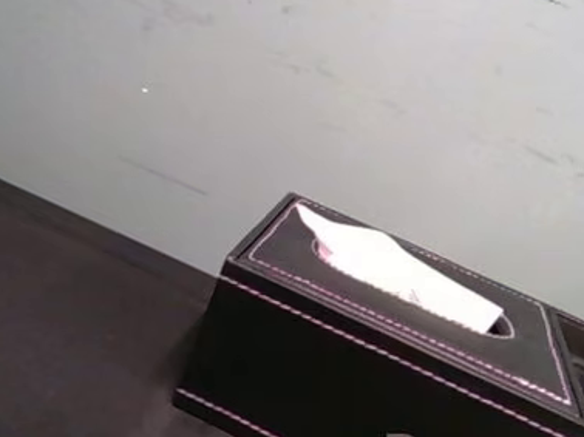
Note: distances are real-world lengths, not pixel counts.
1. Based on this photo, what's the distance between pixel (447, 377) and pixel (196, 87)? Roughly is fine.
Approx. 51 cm
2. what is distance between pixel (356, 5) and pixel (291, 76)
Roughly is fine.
Approx. 10 cm
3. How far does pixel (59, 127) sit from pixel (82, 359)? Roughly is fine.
Approx. 50 cm
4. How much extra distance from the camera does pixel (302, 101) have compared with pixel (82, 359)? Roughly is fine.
Approx. 35 cm
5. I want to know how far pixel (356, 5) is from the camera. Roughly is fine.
Approx. 63 cm
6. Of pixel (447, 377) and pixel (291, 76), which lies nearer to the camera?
Pixel (447, 377)
